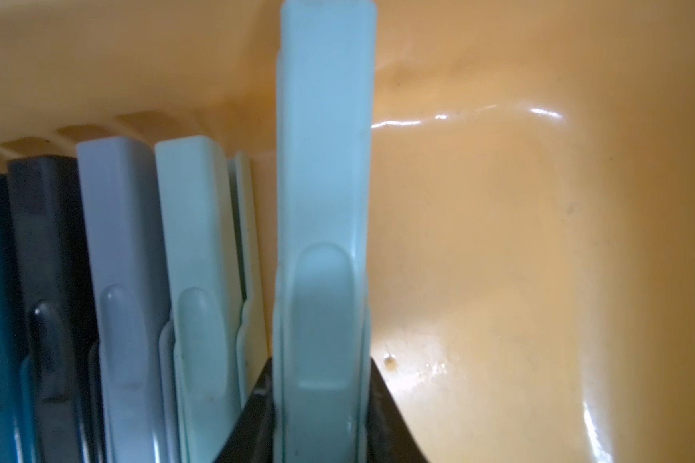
### what move, relative to the hand itself, reaches the mint green pruning plier seen at (325,190)
0.0 cm to the right, then 6.5 cm up, then 0.4 cm back

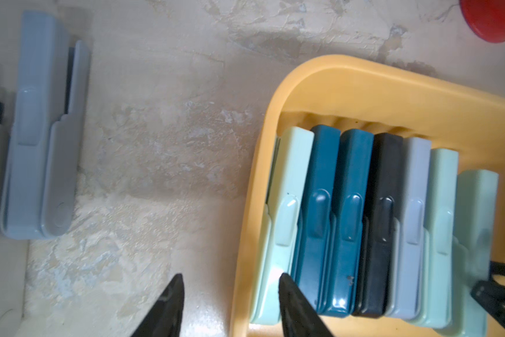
### what move, relative to the hand itself, reaches the grey pliers seen at (43,136)
12.8 cm to the left, then 4.9 cm up, then 6.4 cm forward

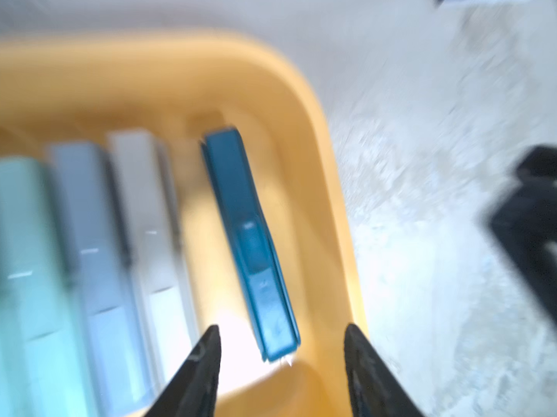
### what move, relative to the hand itself, reaches the storage box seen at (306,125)
1.0 cm to the right, then 5.4 cm up, then 7.8 cm forward

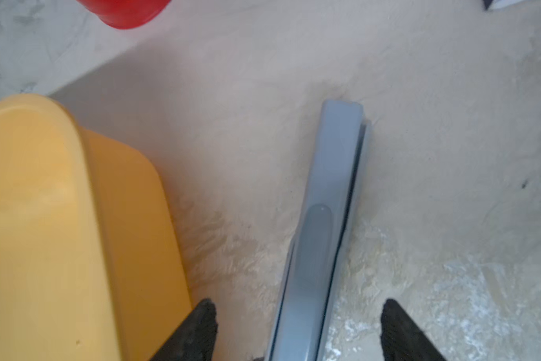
### what move, relative to the hand itself, reaches the grey stapler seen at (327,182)
1.3 cm to the right, then 2.7 cm up, then 4.8 cm forward

